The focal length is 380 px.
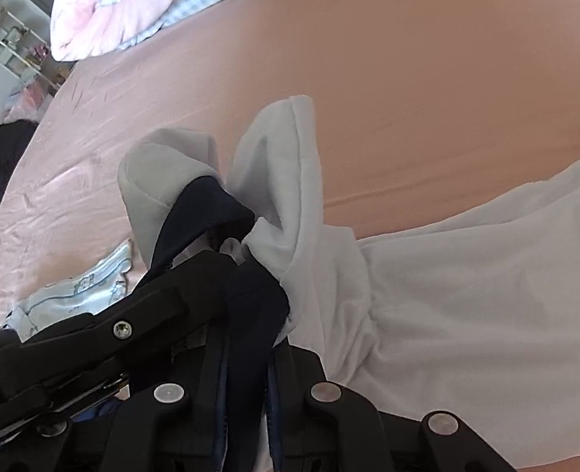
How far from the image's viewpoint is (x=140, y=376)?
93mm

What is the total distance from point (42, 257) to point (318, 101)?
52.0cm

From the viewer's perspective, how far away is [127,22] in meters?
0.653

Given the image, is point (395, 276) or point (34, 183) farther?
point (34, 183)

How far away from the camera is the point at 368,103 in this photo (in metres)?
0.346

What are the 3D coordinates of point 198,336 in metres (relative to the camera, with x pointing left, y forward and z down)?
(0.025, 0.101, 0.027)

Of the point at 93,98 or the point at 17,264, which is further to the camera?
the point at 93,98

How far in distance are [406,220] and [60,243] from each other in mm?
530

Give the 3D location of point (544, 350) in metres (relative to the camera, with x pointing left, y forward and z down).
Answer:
(-0.144, 0.176, 0.064)

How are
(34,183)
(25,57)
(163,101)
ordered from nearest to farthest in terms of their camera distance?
(163,101) < (34,183) < (25,57)

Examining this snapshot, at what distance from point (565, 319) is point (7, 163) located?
212.4 centimetres

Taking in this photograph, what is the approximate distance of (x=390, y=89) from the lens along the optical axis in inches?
13.33

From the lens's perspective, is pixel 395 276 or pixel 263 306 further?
pixel 395 276

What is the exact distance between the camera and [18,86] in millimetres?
1791

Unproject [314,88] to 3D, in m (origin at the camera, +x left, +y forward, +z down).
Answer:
(-0.029, 0.396, -0.158)

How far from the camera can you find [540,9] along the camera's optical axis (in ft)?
0.921

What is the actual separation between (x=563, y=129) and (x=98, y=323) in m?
0.311

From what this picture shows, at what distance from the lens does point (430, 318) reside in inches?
8.78

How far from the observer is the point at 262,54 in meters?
0.489

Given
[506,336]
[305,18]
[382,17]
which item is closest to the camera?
[506,336]

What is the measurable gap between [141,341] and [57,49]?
862 mm

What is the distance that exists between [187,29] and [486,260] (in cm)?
73.1

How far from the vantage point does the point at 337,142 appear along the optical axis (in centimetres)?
34.3
